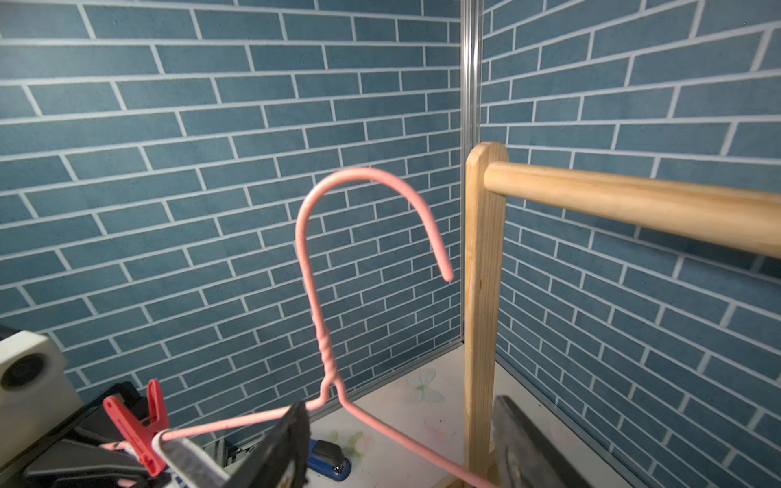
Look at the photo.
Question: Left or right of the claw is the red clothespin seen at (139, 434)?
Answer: Left

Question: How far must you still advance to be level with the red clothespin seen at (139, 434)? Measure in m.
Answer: 0.051 meters

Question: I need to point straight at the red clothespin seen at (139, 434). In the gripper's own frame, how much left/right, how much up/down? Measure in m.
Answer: Left 0.173 meters, down 0.097 meters

